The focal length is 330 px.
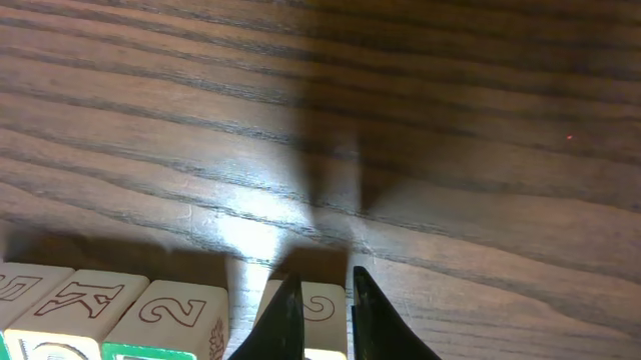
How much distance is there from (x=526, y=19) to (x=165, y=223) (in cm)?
13.1

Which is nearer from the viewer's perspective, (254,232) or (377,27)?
(377,27)

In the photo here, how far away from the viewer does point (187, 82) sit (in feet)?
0.328

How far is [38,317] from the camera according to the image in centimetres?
10.2

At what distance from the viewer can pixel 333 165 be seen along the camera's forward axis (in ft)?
0.349

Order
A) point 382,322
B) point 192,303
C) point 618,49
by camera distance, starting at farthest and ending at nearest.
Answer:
point 192,303, point 618,49, point 382,322

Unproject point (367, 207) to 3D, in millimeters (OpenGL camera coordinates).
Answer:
(17, -10, -111)

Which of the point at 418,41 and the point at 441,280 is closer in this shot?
the point at 418,41

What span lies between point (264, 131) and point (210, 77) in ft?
0.075

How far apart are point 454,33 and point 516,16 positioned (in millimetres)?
17

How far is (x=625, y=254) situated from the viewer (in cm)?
11.1

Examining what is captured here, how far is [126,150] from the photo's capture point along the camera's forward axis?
0.356 feet

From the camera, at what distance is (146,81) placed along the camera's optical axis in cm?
10.1

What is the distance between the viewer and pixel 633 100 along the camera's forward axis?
0.095 m

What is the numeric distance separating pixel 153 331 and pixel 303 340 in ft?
0.160

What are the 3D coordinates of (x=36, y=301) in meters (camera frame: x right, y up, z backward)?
(-0.094, -0.041, -0.108)

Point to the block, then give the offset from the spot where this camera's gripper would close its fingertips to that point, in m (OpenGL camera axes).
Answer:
(323, 302), offset (0.002, -0.008, -0.016)

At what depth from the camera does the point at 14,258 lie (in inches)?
4.98
